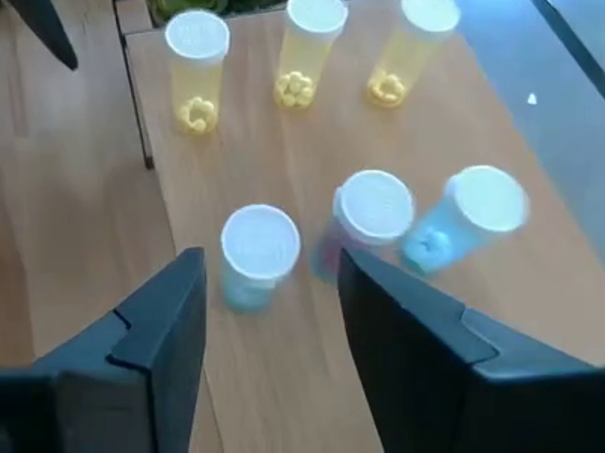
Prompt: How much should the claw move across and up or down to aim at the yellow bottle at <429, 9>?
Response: 75 mm to the right, then 52 mm up

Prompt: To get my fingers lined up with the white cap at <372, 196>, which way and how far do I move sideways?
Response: 37 mm to the right

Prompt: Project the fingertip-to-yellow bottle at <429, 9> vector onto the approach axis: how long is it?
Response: roughly 132 mm

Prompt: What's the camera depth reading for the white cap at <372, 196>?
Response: roughly 170 mm

